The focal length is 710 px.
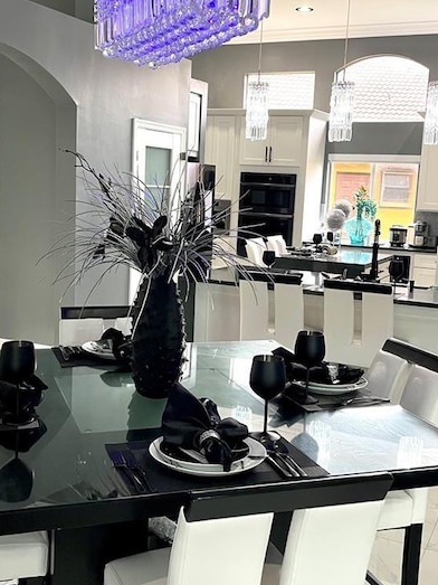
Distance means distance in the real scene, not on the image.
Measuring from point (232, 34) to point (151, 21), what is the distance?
1.07ft

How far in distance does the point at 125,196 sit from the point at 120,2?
2.26 metres

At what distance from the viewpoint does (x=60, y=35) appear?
15.9 ft

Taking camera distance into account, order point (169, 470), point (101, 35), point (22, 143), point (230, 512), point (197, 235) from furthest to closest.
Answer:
point (22, 143) → point (101, 35) → point (197, 235) → point (169, 470) → point (230, 512)

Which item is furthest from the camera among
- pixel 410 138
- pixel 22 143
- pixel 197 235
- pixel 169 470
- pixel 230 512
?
pixel 410 138

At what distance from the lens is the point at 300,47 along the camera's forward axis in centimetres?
895

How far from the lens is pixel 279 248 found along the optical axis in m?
7.53

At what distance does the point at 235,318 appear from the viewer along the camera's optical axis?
5.10 metres

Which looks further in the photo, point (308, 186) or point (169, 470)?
point (308, 186)

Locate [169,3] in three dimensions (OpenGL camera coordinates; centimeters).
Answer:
(-18, 104, -257)

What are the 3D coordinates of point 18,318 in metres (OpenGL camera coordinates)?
(-1.74, -0.22, -6.14)

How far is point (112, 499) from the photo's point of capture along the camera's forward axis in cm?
153

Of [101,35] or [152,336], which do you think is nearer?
[152,336]

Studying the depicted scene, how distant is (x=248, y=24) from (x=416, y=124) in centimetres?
628

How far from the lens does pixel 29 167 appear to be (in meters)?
5.87

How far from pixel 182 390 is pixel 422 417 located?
955 millimetres

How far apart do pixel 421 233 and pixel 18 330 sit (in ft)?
16.0

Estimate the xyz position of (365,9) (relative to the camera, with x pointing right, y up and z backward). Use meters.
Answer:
(1.56, 3.00, -7.58)

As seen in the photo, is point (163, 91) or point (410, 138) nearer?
point (163, 91)

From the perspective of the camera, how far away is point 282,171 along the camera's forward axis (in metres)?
8.54

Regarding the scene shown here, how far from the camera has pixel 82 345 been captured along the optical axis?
2.90 meters

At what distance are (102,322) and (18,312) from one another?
3.10 metres

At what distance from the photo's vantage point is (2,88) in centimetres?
591
